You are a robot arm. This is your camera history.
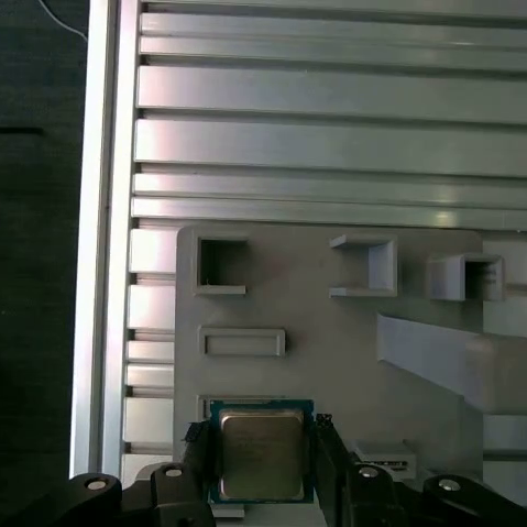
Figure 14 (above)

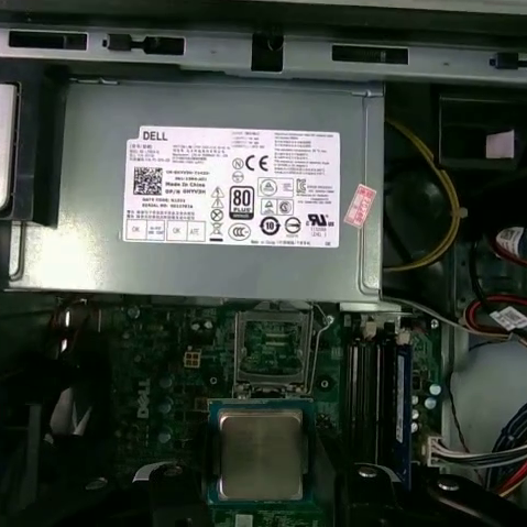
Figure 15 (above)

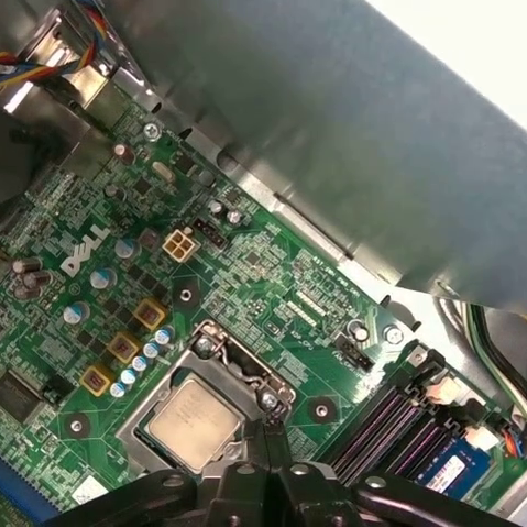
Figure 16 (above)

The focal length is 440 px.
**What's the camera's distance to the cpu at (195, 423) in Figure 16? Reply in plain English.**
Roughly 18.1 cm.

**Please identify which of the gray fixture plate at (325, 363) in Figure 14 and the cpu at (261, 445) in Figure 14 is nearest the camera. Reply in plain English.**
The cpu, I think.

